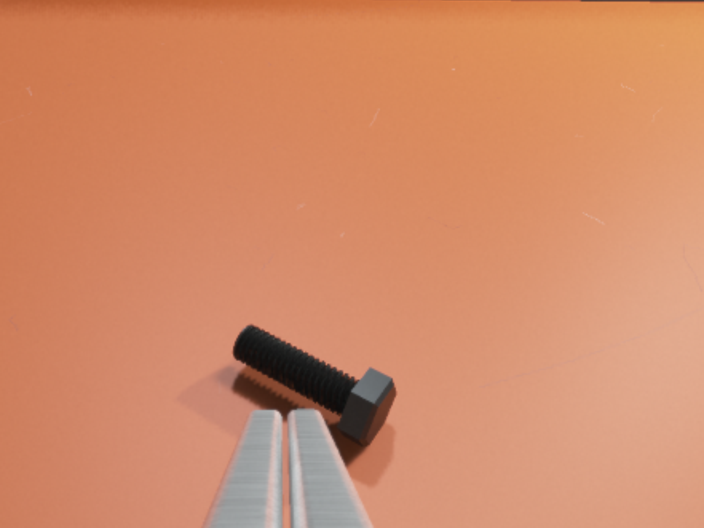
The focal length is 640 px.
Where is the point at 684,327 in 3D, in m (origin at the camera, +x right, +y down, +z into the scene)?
(0.094, 0.018, 0.198)

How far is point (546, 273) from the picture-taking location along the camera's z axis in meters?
0.21

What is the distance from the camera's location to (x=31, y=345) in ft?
0.52

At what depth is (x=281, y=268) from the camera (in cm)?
19.6

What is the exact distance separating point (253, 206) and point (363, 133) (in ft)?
0.24

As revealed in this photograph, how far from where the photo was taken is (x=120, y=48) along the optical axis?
32.0 centimetres

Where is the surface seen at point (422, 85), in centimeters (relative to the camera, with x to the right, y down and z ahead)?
(3.3, -8.7, 32.0)

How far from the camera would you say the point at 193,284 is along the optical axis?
184mm

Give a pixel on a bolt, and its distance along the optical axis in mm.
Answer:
(321, 383), 148 mm

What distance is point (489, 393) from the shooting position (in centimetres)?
16.7

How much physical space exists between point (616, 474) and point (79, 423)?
0.12m

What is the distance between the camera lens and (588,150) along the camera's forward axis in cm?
28.2

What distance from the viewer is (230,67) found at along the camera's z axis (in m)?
0.31
